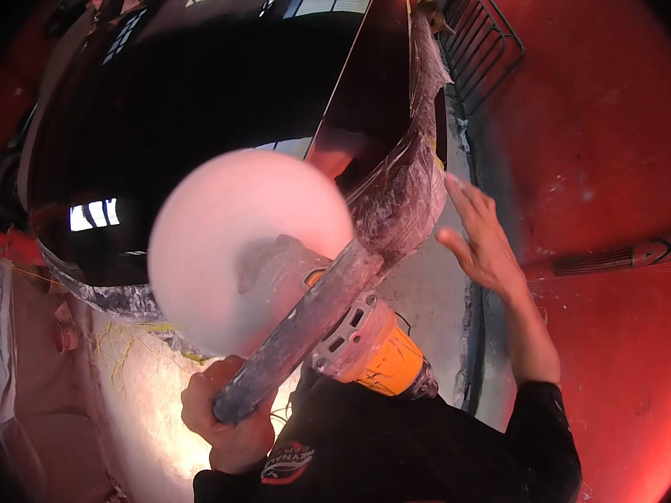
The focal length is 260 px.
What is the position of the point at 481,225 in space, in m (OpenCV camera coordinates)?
(0.181, -0.034, 0.285)

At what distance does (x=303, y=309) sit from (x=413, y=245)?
0.54m

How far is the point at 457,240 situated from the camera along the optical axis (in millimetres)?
294

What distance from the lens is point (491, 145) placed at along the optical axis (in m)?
1.67

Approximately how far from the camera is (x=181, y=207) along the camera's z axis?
0.22 metres

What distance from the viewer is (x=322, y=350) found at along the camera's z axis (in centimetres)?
19.5

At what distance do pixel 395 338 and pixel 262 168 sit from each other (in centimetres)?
21.7

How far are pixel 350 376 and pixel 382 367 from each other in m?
0.04

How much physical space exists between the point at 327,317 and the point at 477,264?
0.782ft

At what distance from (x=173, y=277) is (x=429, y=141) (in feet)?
1.71

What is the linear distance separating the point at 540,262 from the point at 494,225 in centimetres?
122.3

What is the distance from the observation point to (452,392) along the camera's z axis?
4.474ft

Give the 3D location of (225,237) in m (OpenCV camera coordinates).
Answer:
(-0.108, -0.014, 0.238)

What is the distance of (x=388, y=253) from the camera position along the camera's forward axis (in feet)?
1.90

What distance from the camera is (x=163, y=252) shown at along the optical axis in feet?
0.72

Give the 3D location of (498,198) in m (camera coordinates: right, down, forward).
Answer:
(1.224, -0.417, 1.650)

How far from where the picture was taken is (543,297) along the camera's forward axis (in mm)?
1069

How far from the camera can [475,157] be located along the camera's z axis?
6.481 ft
